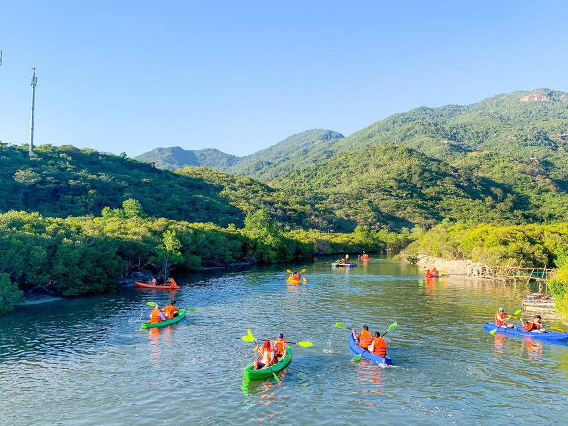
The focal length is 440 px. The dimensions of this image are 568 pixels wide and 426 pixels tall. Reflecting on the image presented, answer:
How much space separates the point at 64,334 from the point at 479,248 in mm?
59849

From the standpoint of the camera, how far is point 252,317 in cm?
3799

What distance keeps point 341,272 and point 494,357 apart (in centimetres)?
4837

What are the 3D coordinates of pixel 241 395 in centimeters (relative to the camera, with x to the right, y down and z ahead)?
(-201, 857, 2040)

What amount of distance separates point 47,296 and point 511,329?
43707 mm

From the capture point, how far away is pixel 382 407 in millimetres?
18964

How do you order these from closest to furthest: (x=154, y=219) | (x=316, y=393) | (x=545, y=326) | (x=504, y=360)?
1. (x=316, y=393)
2. (x=504, y=360)
3. (x=545, y=326)
4. (x=154, y=219)

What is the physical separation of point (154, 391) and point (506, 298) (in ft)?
131

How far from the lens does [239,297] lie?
161ft

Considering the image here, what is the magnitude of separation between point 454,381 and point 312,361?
7891 mm

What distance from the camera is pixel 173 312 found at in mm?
35710

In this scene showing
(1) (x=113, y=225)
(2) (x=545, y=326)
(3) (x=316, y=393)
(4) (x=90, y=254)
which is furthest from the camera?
(1) (x=113, y=225)

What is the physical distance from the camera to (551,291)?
135 ft

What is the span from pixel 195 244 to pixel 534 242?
2202 inches

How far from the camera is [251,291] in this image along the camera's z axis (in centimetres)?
5324

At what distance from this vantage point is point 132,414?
18224 mm

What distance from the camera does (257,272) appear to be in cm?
7585

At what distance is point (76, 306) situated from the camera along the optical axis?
4183cm

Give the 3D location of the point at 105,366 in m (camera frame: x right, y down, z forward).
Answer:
(-9.94, 8.57, 24.23)

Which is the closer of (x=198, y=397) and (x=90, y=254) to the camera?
(x=198, y=397)

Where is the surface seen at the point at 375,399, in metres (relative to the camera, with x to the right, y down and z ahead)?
(4.19, 8.55, 19.79)

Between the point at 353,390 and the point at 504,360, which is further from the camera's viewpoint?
the point at 504,360

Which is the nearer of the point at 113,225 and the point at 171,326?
the point at 171,326
